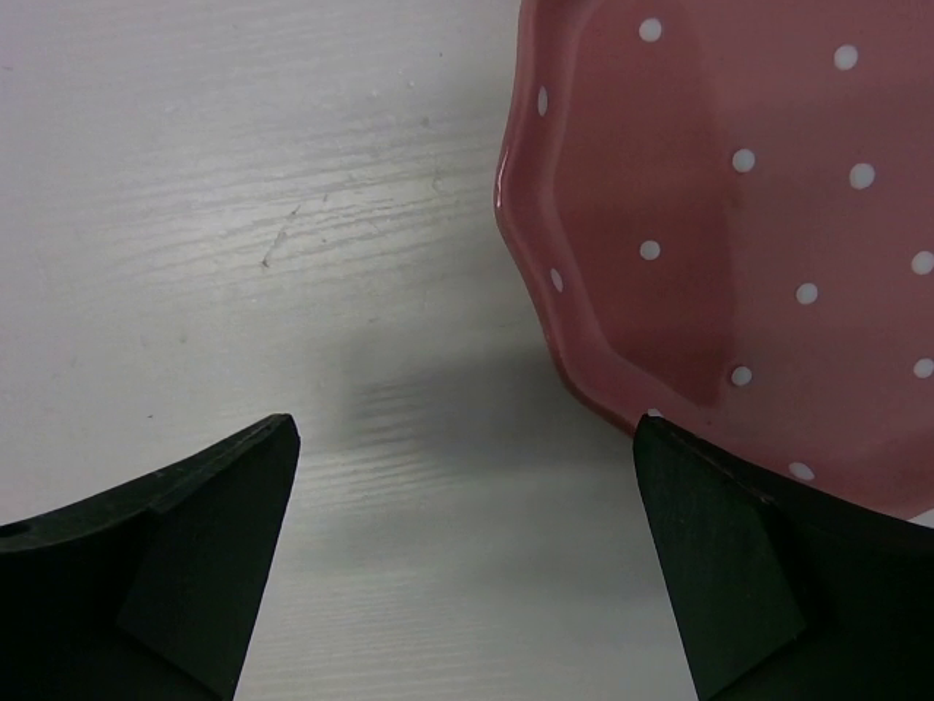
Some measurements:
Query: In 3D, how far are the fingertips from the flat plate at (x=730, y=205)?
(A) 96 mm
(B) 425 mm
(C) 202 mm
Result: A
